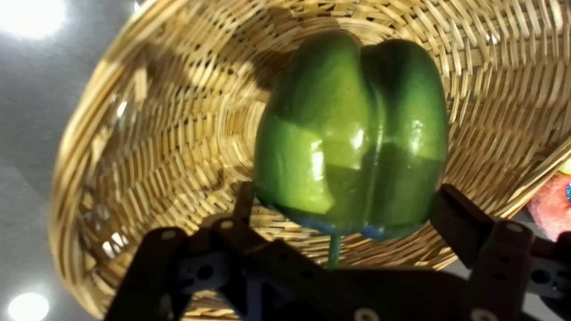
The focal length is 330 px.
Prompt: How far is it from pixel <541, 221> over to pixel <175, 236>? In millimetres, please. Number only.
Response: 249

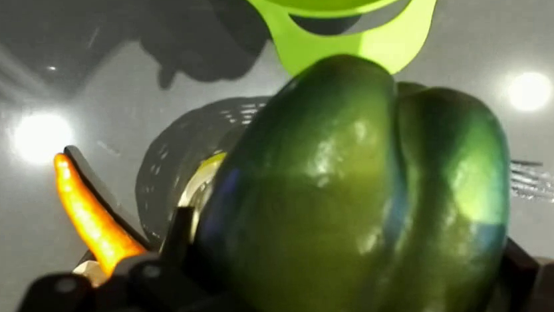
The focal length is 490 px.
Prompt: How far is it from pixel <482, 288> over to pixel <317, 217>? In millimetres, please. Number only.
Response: 44

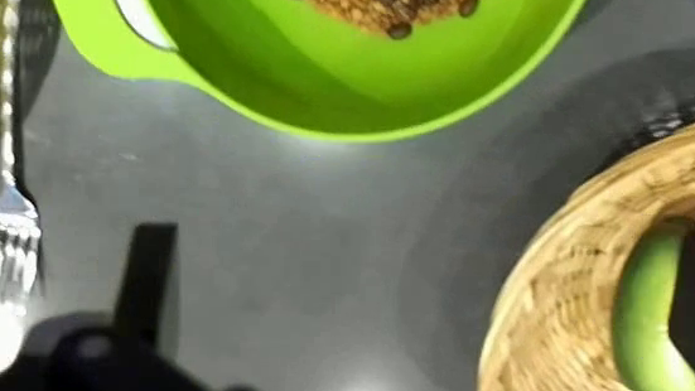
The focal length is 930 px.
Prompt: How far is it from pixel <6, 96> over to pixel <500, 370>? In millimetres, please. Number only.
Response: 283

